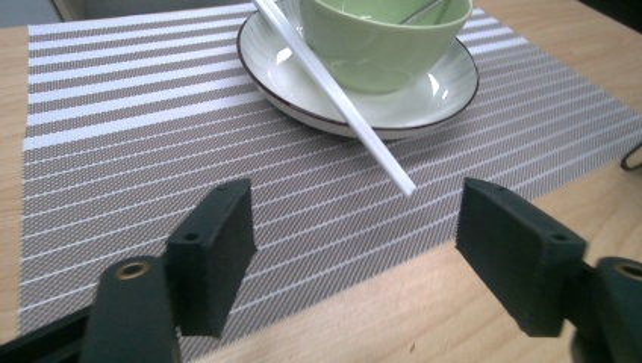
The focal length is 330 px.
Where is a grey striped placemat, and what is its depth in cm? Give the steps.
Position in the image: (155, 126)
Edges: (24, 168), (572, 179)
Size in the image = √((572 − 24)² + (179 − 168)²) = 548 px
True size ≈ 35.1 cm
Depth = focal length × true size ÷ size in the image = 330 × 35.1 ÷ 548 = 21.1 cm
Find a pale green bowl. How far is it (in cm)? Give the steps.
Position in the image: (376, 53)
Edges: (309, 46), (448, 46)
Size in the image = 448 − 309 = 139 px
True size ≈ 9.1 cm
Depth = focal length × true size ÷ size in the image = 330 × 9.1 ÷ 139 = 21.6 cm
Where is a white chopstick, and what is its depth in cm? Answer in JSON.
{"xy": [311, 64], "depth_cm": 21.6}
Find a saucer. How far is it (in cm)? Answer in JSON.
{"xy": [402, 112], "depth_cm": 24.3}
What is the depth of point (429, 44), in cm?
20.0
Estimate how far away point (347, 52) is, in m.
0.21
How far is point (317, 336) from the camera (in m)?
0.15
